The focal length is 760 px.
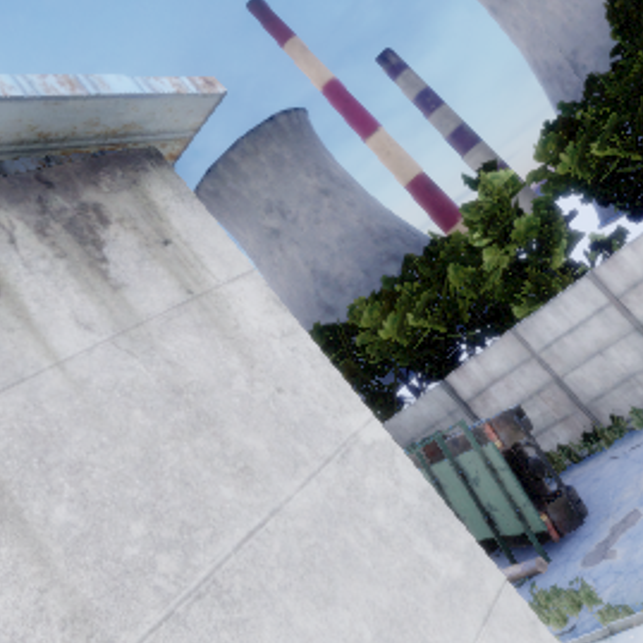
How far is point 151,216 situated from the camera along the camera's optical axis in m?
5.40

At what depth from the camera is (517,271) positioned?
24391 mm

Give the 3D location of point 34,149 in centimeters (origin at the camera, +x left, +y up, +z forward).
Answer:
(195, 117, 489)

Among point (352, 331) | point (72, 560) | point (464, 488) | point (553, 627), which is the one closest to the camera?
point (72, 560)

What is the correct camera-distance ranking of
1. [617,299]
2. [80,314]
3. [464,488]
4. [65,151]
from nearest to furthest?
[80,314], [65,151], [464,488], [617,299]

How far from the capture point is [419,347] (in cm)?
2699

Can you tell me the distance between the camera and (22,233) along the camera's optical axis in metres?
4.54

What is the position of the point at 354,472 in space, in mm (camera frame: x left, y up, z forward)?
(-187, -957, 5258)

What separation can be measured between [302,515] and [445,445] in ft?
49.3

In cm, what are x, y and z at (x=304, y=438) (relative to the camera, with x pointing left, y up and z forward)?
(14, -73, 513)

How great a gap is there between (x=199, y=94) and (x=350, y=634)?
12.4 ft

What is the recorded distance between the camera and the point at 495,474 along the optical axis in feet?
58.9

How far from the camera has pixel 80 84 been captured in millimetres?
4738

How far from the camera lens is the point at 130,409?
4.35 meters

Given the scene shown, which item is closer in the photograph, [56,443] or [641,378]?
[56,443]

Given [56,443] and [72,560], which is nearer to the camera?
[72,560]

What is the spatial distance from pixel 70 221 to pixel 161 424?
1.50 m

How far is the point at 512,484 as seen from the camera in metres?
17.6

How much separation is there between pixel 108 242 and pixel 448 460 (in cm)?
1544

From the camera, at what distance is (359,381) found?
107 feet

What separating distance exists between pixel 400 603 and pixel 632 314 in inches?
716

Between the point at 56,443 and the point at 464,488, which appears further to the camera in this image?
the point at 464,488

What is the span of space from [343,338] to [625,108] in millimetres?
15530
